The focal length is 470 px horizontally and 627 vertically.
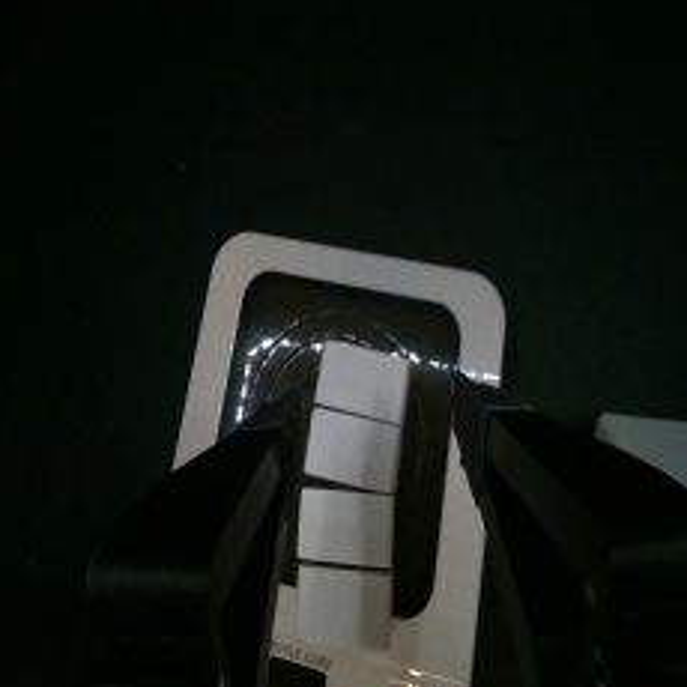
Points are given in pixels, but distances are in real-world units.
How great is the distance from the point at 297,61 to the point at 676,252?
0.744 ft

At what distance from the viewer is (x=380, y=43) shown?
0.281m

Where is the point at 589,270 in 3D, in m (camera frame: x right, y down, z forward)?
(0.128, -0.029, 0.240)

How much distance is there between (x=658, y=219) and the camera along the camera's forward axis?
9.39 inches

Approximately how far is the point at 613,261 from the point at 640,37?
3.98 inches

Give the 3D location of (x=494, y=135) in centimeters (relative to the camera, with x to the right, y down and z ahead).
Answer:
(8.4, -8.6, 25.8)

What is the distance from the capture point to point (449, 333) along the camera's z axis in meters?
0.229

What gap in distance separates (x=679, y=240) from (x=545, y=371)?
8.7cm

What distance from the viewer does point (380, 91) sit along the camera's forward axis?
10.81 inches

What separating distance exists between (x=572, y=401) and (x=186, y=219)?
22.5 cm

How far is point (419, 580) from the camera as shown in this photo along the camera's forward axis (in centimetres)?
20.8

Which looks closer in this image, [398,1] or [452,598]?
[452,598]

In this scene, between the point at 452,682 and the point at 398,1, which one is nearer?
the point at 452,682

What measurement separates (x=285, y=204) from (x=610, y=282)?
0.583 ft

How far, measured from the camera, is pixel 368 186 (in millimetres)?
263

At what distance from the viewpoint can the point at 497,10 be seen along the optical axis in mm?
273

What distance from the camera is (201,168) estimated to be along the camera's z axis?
28.3 cm

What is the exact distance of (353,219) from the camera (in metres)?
0.261

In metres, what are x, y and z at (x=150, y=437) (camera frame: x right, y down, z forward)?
(-0.104, 0.038, 0.256)

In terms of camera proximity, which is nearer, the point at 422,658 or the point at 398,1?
the point at 422,658

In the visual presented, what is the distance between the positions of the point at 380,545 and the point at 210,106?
22.2cm
